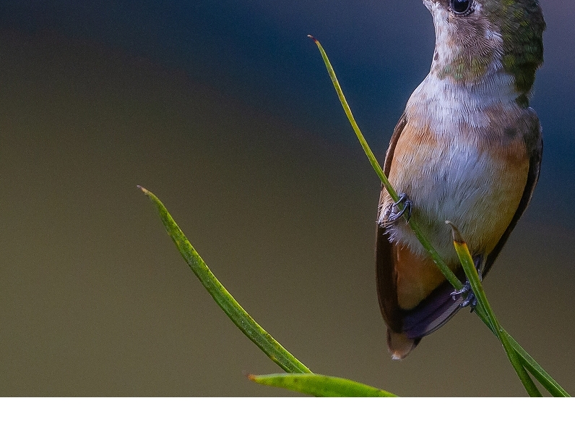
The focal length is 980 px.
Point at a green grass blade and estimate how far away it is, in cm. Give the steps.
Pixel: (432, 250)
Edge pixels: (310, 37), (555, 396)
Size in pixels = √((555 - 310)² + (396 - 37)²) = 435 px
Actual size ≈ 6.0 cm
Distance = focal length × actual size / size in pixels = 980 × 6.0 / 435 = 13.5 cm
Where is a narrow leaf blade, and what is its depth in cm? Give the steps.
Pixel: (225, 296)
Edge pixels: (138, 185), (292, 372)
Size in pixels = √((292 - 138)² + (372 - 185)²) = 242 px
Actual size ≈ 3.4 cm
Distance = focal length × actual size / size in pixels = 980 × 3.4 / 242 = 13.8 cm
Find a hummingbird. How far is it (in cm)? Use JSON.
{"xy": [457, 145], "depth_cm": 17.6}
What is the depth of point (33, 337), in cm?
20.0
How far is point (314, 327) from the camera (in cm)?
20.3
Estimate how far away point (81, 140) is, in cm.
20.1
